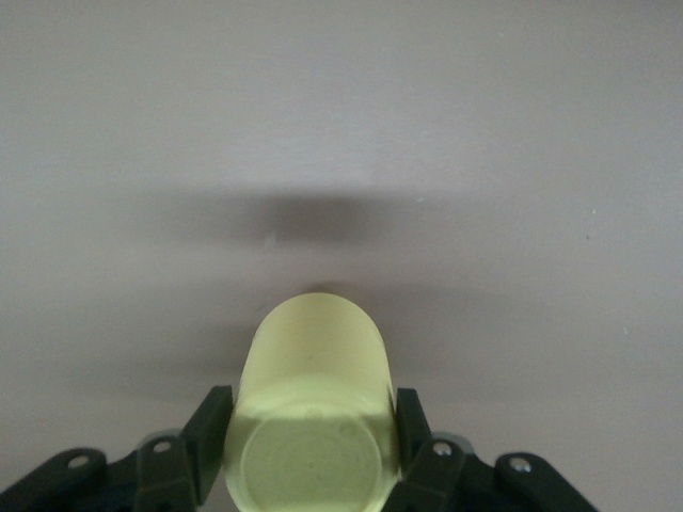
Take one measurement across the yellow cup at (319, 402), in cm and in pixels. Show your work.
True span: about 5.1 cm
Edges: (236, 402), (392, 402)
Span in pixels = 392 - 236 = 156 px
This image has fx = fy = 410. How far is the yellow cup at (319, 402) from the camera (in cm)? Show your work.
Depth = focal length * true span / span in pixels = 410 * 5.1 / 156 = 13.4 cm
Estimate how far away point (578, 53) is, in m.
0.245
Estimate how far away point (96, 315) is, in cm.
25.5
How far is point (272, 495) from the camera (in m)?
0.127
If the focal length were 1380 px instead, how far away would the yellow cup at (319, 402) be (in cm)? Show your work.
Depth = focal length * true span / span in pixels = 1380 * 5.1 / 156 = 45.1 cm
